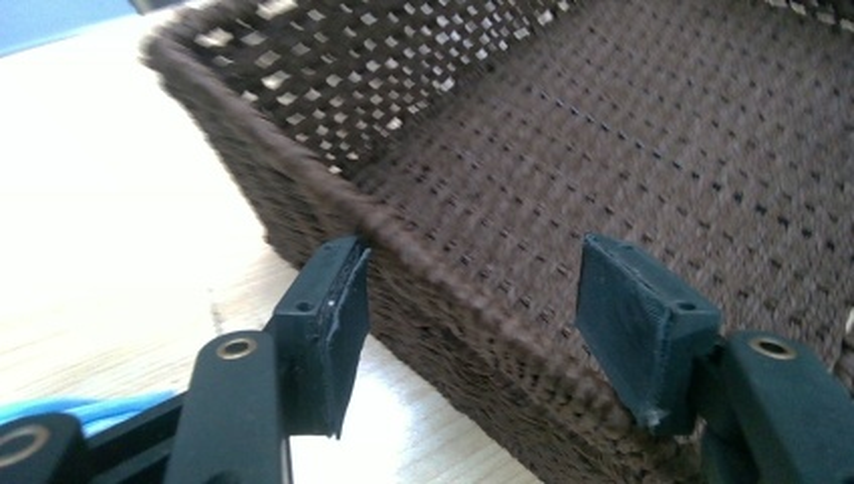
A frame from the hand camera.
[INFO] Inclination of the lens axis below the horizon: 60°
